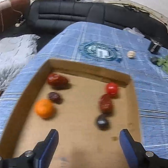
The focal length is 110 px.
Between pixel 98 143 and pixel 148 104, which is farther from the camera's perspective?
pixel 148 104

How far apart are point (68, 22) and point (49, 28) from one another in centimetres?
22.7

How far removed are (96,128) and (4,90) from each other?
58.9cm

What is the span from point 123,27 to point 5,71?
117.1 cm

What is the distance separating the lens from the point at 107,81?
265 mm

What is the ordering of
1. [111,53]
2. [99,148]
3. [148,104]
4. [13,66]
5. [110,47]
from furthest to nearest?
[13,66], [110,47], [111,53], [148,104], [99,148]

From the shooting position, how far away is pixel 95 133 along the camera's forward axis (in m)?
0.177

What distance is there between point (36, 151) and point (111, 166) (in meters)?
0.131

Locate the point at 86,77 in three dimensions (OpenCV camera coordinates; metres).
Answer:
(0.007, -0.016, 0.267)

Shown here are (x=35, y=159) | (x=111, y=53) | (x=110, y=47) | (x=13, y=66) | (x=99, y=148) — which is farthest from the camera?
(x=13, y=66)

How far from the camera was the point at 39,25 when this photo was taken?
3.897 ft

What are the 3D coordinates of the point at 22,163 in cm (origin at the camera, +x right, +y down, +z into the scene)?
(-4.4, 5.2, 5.5)

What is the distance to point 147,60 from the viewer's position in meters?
0.395

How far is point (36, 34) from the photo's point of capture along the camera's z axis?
4.030ft

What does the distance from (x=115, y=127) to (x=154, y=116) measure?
0.113 m

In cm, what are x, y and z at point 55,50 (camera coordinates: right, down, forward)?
(-8.8, -10.3, 33.2)

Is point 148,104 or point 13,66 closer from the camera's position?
point 148,104

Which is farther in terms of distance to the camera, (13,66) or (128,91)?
(13,66)

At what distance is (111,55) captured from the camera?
1.212ft

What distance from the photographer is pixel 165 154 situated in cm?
15.7

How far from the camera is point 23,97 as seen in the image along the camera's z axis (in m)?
0.177

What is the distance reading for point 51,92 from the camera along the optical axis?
0.689 ft

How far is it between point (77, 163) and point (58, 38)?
398 mm
